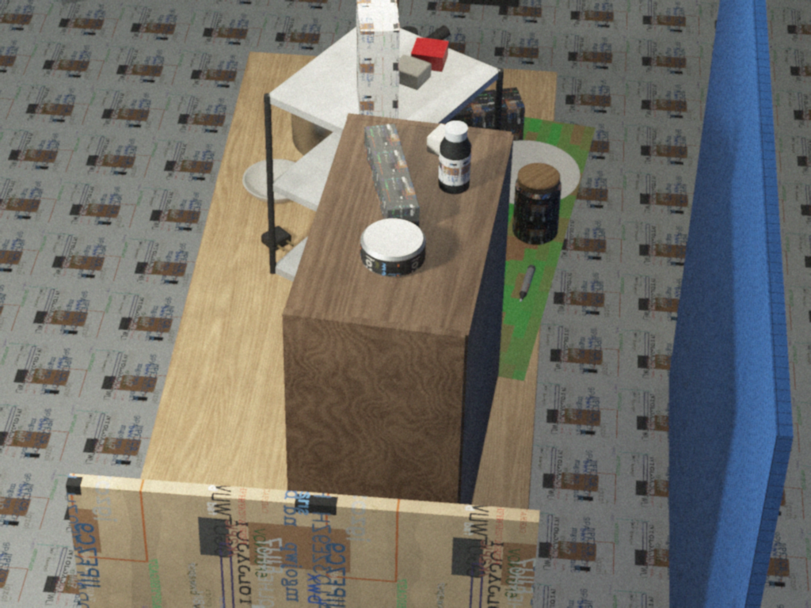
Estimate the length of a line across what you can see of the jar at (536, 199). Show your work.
Physical size ≈ 13.6 cm
Edges: (534, 245), (539, 163)
Size in the image = √((539 − 534)² + (245 − 163)²) = 82 px
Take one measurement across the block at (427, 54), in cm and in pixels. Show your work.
Physical size ≈ 5.5 cm
Edges: (411, 52), (446, 57)
Size in the image = √((446 − 411)² + (57 − 52)²) = 35 px
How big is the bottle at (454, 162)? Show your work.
Physical size ≈ 10.3 cm
Edges: (454, 121), (454, 194)
Size in the image = 194 − 121 = 73 px
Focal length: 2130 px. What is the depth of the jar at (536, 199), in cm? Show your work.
Depth = focal length × physical size ÷ size in the image = 2130 × 13.6 ÷ 82 = 353.3 cm
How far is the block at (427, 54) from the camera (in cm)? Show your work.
Depth = focal length × physical size ÷ size in the image = 2130 × 5.5 ÷ 35 = 334.7 cm
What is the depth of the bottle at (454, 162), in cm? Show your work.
Depth = focal length × physical size ÷ size in the image = 2130 × 10.3 ÷ 73 = 300.5 cm
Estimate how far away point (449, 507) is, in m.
2.640
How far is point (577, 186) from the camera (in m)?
3.658
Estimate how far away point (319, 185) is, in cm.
335.2
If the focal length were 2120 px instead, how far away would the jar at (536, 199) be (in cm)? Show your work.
Depth = focal length × physical size ÷ size in the image = 2120 × 13.6 ÷ 82 = 351.6 cm
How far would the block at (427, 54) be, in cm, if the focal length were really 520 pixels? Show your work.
Depth = focal length × physical size ÷ size in the image = 520 × 5.5 ÷ 35 = 81.7 cm
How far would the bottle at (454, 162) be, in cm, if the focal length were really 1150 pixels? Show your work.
Depth = focal length × physical size ÷ size in the image = 1150 × 10.3 ÷ 73 = 162.3 cm
